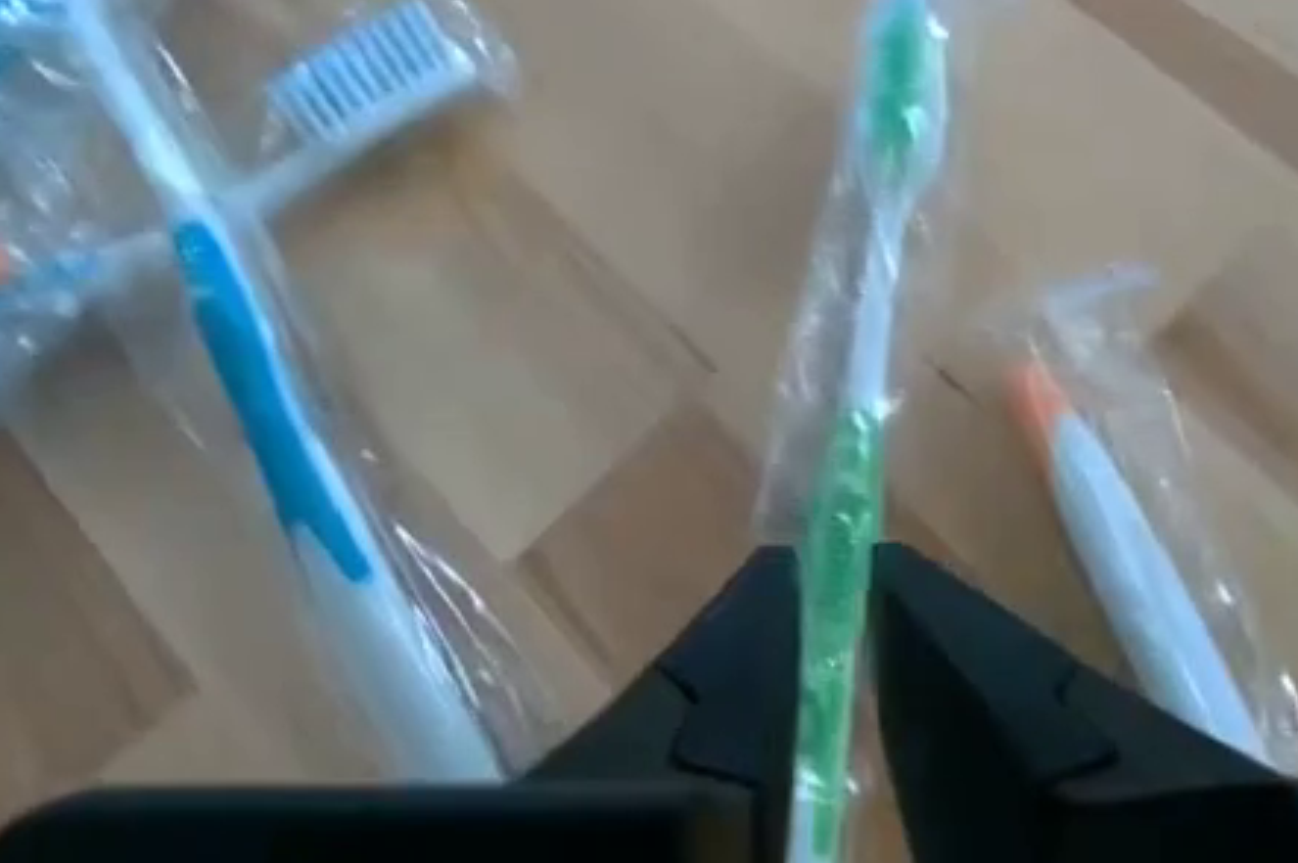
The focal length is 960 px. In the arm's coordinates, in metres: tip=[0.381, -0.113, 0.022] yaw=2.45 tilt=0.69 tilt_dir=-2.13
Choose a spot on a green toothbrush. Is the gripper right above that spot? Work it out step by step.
Green toothbrush: at (841, 518)
Spot straight below the gripper: (851, 607)
Gap right in the image ≈ -0.001 m
Gap up in the image ≈ 0.012 m
Image right, in the arm's axes = (cos(yaw), sin(yaw)) = (cos(2.45), sin(2.45)) = (-0.770, 0.638)
Image up, in the arm's axes = (-sin(yaw), cos(yaw)) = (-0.638, -0.770)
Move = gap right × image right + gap up × image up = -0.001 × (-0.770, 0.638) + 0.012 × (-0.638, -0.770) = (-0.007, -0.010) m
New position = tip + move = (0.381, -0.113) + (-0.007, -0.010) = (0.374, -0.123) m
Distance to move = √((-0.007)² + (-0.010)²) = 0.012 m
Lined up (within 0.02 m)? 0.012 < 0.02, so yes
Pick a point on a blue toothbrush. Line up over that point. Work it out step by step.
Blue toothbrush: at (242, 327)
Spot straight below the gripper: (851, 607)
Gap right in the image ≈ -0.086 m
Gap up in the image ≈ 0.037 m
Image right, in the arm's axes = (cos(yaw), sin(yaw)) = (cos(2.45), sin(2.45)) = (-0.770, 0.638)
Image up, in the arm's axes = (-sin(yaw), cos(yaw)) = (-0.638, -0.770)
Move = gap right × image right + gap up × image up = -0.086 × (-0.770, 0.638) + 0.037 × (-0.638, -0.770) = (0.043, -0.083) m
New position = tip + move = (0.381, -0.113) + (0.043, -0.083) = (0.424, -0.196) m
Distance to move = √(0.043² + (-0.083)²) = 0.093 m
Lined up to begin with (within 0.02 m)? 0.093 ≥ 0.02, so no
